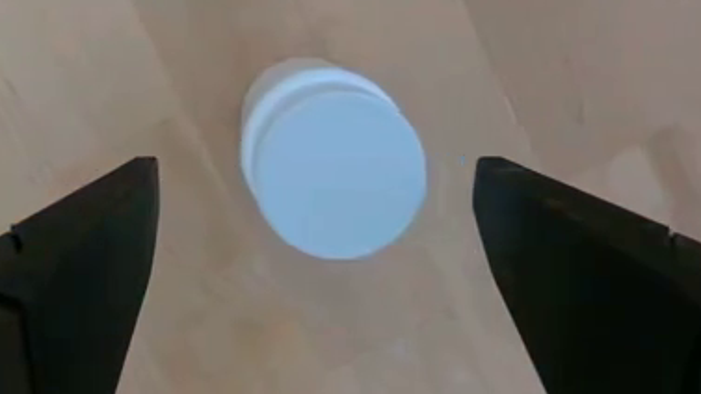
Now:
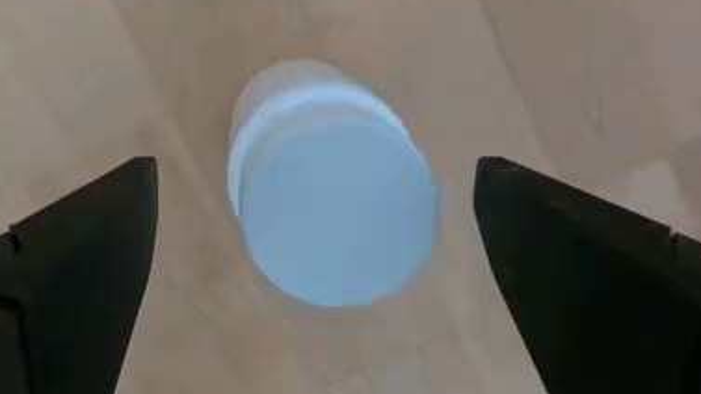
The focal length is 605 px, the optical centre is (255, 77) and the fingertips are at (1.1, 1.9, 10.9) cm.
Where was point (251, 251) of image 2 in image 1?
[267, 226]
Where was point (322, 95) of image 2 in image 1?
[321, 79]
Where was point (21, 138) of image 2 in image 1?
[51, 134]
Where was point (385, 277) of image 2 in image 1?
[382, 230]
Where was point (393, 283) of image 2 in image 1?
[388, 235]
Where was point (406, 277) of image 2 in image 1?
[399, 230]
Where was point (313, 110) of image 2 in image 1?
[313, 92]
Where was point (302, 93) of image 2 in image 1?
[302, 79]
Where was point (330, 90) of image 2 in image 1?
[328, 75]
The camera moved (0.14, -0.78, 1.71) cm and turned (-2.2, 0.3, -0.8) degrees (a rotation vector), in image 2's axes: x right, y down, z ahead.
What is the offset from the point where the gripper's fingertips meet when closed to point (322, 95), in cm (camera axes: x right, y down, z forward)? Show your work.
In image 1: (321, 79)
Lens distortion: small
Without the rotation = (321, 79) rotated by (2.2, -0.3, 0.8) degrees = (318, 57)
Shift in y = 57 − 95 = -38 px
Pixels from centre = 57 − 77 = -20 px
Depth = (focal length × move down − pixels from centre × move ahead) / shift = (605 × (-0.78) − (-20) × 1.71) / (-38) = (-471.9 − (-34.2)) / (-38) = -437.7 / (-38) = 11.5 cm
Right of the camera = (x − centre x) × depth / focal length = (322 − 255) × 11.5 / 605 = 1.3 cm
Down from the camera = (y − centre y) × depth / focal length = (95 − 77) × 11.5 / 605 = 0.3 cm
From the fingertips = (right, down, depth) − fingertips = (1.3, 0.3, 11.5) − (1.1, 1.9, 10.9) = (0.2, -1.6, 0.6) cm
Between the fingers? maybe
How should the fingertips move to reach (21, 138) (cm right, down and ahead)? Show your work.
In image 1: (51, 134)
Lens distortion: small
Without the rotation = (51, 134) rotated by (2.2, -0.3, 0.8) degrees = (47, 108)
Shift in y = 108 − 138 = -30 px
Pixels from centre = 108 − 77 = 31 px
Depth = (focal length × move down − pixels from centre × move ahead) / shift = (605 × (-0.78) − 31 × 1.71) / (-30) = (-471.9 − 53.01) / (-30) = -524.91 / (-30) = 17.5 cm
Right of the camera = (x − centre x) × depth / focal length = (21 − 255) × 17.5 / 605 = -6.8 cm
Down from the camera = (y − centre y) × depth / focal length = (138 − 77) × 17.5 / 605 = 1.8 cm
From the fingertips = (right, down, depth) − fingertips = (-6.8, 1.8, 17.5) − (1.1, 1.9, 10.9) = (-7.9, -0.1, 6.6) cm
Between the fingers? no
